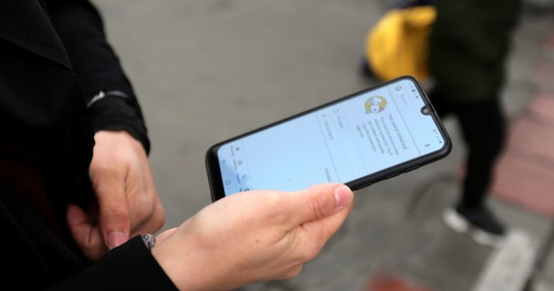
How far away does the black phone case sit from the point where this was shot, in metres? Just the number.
0.471

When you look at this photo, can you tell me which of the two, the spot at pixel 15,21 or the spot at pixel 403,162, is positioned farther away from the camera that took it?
spot at pixel 403,162

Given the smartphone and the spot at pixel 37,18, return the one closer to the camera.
spot at pixel 37,18

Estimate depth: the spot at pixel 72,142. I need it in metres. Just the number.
0.425

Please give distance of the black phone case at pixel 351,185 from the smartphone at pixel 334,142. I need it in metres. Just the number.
0.039

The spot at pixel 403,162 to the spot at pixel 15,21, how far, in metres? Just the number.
0.237

